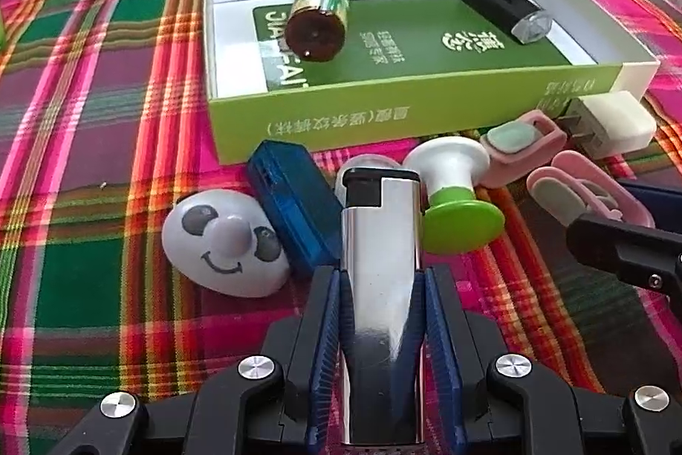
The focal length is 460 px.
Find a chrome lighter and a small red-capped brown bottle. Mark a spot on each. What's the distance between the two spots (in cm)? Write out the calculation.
Chrome lighter: at (380, 391), depth: about 10.4 cm
Small red-capped brown bottle: at (314, 32), depth: about 22.2 cm
Offset in the image plane: about 12.6 cm
Depth offset = 22.2 - 10.4 = 11.8 cm
Straight-line distance = sqrt(offset in the image plane^2 + depth offset^2) = sqrt(12.6^2 + 11.8^2) = 17.3 cm
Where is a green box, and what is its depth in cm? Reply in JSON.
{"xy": [484, 79], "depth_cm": 19.1}
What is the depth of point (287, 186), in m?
0.15
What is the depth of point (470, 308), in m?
0.15
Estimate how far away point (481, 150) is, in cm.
16.5
